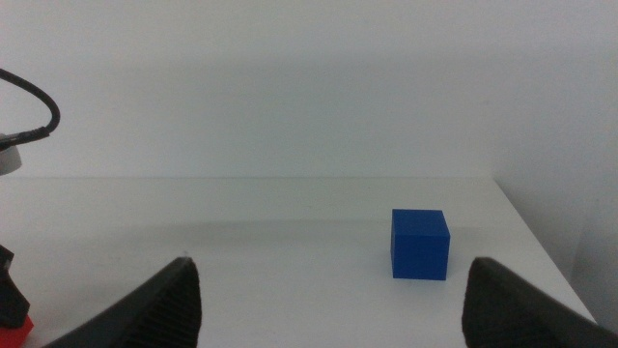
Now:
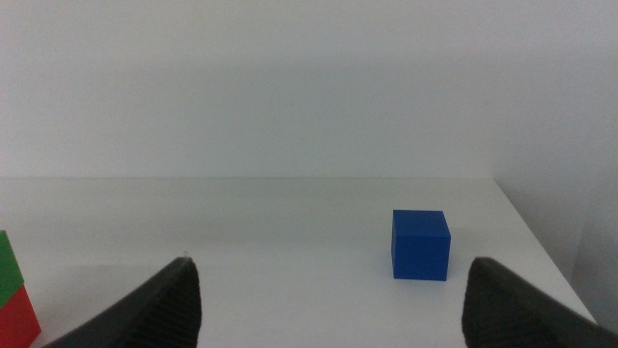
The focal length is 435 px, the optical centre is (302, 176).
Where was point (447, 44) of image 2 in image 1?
[446, 43]
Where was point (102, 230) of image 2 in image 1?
[100, 230]
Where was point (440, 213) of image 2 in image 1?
[440, 212]
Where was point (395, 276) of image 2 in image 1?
[394, 276]
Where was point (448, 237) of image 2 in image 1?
[447, 236]
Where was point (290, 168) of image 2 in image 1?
[289, 168]
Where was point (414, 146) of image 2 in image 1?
[413, 145]
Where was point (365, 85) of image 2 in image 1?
[364, 84]
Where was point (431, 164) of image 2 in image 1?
[430, 164]
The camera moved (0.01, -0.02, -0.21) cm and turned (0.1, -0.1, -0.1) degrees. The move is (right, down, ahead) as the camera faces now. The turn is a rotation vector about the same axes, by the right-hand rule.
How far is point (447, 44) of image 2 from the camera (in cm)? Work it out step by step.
In image 1: (446, 43)
Lens distortion: small
Corrected for the turn = (446, 43) rotated by (-0.1, 0.1, 0.1) degrees = (447, 44)
Parallax in x = 447 - 447 = 0 px, too small to triangulate
Estimated depth ~ 58.0 cm
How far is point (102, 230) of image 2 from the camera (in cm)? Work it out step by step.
In image 1: (100, 230)
Lens distortion: small
Corrected for the turn = (100, 230) rotated by (-0.1, 0.1, 0.1) degrees = (101, 230)
Parallax in x = 101 - 102 = -1 px, too small to triangulate
Estimated depth ~ 53.9 cm
